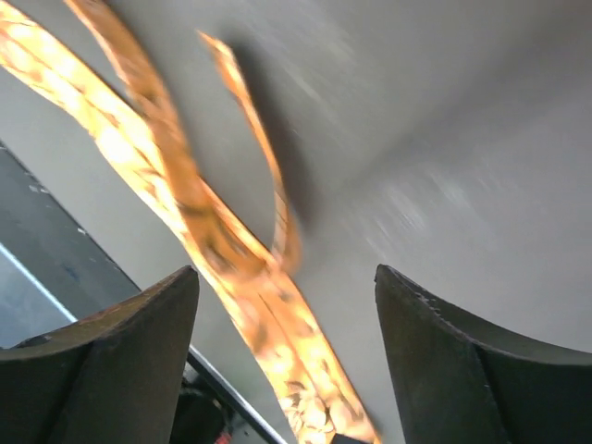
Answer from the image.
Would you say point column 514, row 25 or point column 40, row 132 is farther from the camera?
Point column 40, row 132.
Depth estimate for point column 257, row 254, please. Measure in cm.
30.2cm.
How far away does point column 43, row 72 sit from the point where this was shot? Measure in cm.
29.9cm.
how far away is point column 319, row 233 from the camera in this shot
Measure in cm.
27.8cm.
